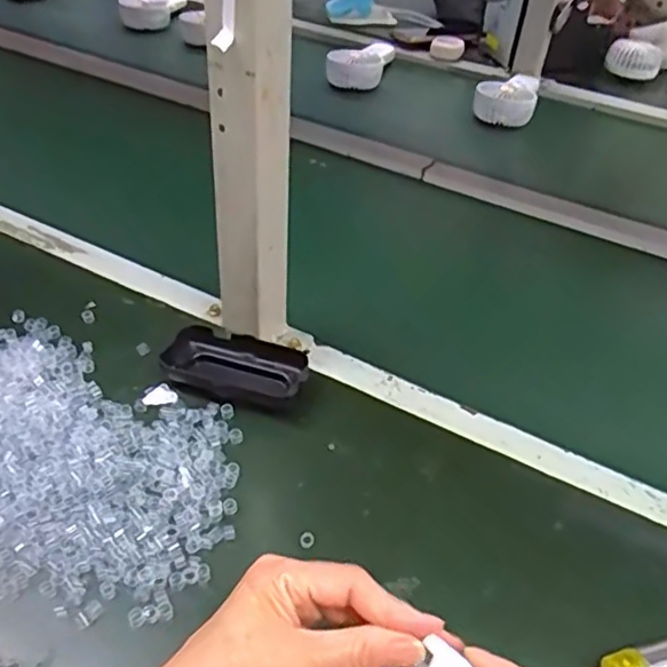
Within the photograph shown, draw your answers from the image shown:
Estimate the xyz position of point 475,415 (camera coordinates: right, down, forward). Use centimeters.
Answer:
(11.1, 6.5, 53.5)

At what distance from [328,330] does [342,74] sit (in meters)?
0.39

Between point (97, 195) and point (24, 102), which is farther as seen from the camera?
point (97, 195)

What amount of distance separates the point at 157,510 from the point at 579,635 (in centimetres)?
26.9

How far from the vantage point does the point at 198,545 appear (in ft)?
1.40

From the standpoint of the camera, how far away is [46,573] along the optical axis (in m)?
0.41

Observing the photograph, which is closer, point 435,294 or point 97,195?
point 435,294

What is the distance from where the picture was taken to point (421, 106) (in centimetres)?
108.4

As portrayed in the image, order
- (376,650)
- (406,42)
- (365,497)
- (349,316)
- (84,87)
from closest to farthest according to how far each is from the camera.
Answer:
(376,650) < (365,497) < (349,316) < (406,42) < (84,87)

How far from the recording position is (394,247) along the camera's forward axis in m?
0.95

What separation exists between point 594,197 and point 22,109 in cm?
110.5

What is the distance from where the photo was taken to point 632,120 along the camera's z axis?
3.435 feet

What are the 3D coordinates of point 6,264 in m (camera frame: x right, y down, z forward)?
(-0.303, -0.064, 0.631)

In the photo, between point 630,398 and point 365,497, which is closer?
point 365,497

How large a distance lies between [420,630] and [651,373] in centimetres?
71.9

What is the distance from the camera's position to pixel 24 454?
18.32 inches

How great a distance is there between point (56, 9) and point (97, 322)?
1111 mm

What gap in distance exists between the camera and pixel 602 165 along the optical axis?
1087mm

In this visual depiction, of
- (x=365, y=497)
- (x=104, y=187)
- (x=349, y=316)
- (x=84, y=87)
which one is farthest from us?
(x=104, y=187)

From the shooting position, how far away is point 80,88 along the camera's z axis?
1.32m

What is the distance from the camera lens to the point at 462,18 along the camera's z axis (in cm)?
131.7

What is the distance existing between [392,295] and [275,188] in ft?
1.67

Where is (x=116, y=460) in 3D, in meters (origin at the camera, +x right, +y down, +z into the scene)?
(-0.149, 0.087, 0.467)
